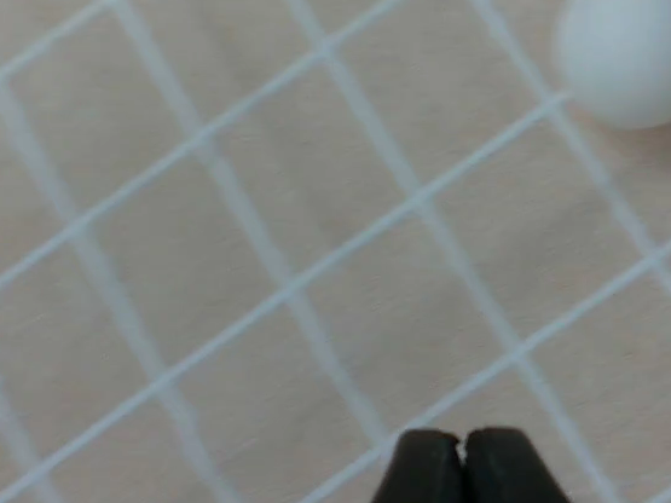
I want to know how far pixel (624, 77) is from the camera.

around 9.4 in

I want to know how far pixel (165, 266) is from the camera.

around 11.5 in

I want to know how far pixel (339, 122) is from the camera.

around 11.2 in

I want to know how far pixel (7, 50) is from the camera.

around 12.2 in

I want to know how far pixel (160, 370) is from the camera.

around 11.4 in

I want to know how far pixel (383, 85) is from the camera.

around 11.1 in

